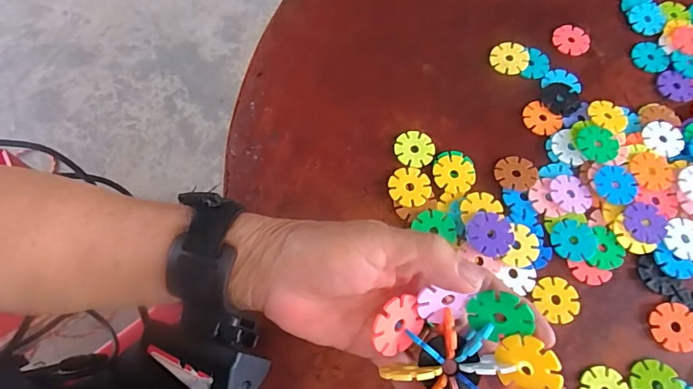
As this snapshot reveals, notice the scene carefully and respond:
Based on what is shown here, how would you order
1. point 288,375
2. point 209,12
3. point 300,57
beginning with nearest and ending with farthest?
point 288,375, point 300,57, point 209,12

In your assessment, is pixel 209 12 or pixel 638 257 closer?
pixel 638 257

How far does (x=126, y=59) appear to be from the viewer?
1.005 m

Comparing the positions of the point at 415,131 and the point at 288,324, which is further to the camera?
the point at 415,131

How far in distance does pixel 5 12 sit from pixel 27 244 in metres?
1.122

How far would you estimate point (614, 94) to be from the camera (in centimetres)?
36.7

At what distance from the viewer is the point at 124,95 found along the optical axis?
969 millimetres

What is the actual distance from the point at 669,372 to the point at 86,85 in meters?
1.121

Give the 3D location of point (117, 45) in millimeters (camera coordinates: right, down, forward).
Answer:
(-543, -352, 1015)

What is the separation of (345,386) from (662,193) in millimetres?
275

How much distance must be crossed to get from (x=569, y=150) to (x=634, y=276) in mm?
104

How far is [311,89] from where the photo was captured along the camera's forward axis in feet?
1.183

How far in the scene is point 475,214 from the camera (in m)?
0.315

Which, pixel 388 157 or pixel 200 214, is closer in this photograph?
pixel 200 214

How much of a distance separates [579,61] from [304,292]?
0.325 meters

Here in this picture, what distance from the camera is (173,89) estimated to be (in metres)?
0.974

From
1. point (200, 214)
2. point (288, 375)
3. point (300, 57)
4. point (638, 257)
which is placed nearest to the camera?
point (200, 214)

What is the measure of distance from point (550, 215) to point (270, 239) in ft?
0.711

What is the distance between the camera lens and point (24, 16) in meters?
1.011

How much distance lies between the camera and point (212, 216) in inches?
8.71

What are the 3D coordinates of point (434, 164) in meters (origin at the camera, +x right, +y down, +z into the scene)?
(0.069, -0.024, 0.334)

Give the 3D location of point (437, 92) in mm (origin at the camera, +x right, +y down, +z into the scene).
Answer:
(77, -86, 362)

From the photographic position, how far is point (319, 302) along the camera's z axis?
22.4cm
